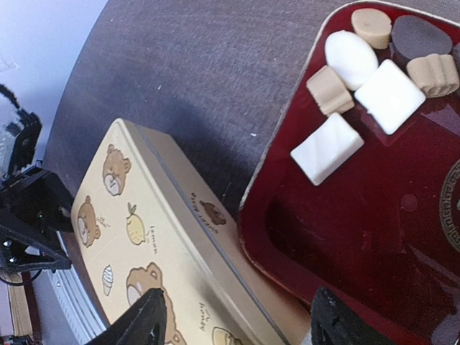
If a hook dragged the red tray at (371, 235) horizontally until it lined up with the picture's centre, would it move left or right? Left
Should the gripper head left in the camera's view if it wants to get sideways closer to the chocolate at (415, 39)? No
